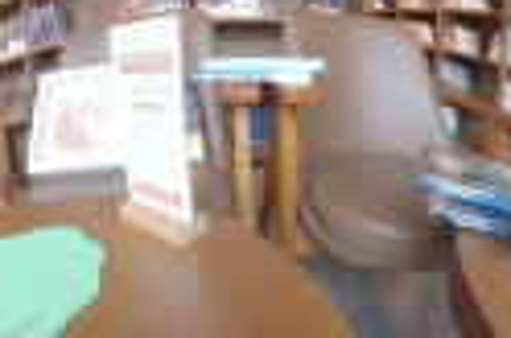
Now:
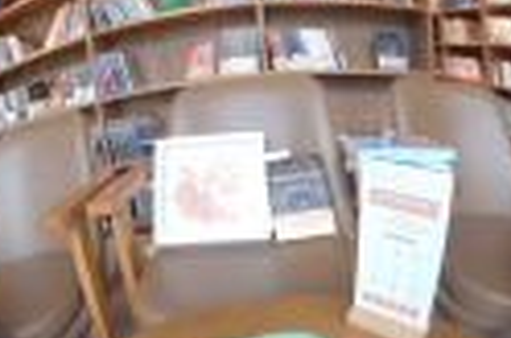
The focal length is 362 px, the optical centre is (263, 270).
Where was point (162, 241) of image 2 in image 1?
[34, 169]
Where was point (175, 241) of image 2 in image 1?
[46, 169]
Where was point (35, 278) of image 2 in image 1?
out of view
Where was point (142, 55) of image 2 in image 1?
[75, 9]
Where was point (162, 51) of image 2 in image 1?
[95, 4]
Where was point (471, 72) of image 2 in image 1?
[424, 37]
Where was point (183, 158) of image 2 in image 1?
[64, 91]
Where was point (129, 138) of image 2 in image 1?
hidden
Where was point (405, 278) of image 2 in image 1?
[160, 154]
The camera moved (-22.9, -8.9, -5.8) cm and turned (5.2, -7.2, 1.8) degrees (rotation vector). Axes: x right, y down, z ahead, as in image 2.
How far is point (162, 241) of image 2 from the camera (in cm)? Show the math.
In image 1: (34, 169)
Lens distortion: too large to triangulate
Estimated depth ≈ 90.0 cm
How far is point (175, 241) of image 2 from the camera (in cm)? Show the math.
In image 1: (46, 169)
Lens distortion: too large to triangulate
Estimated depth ≈ 90.3 cm
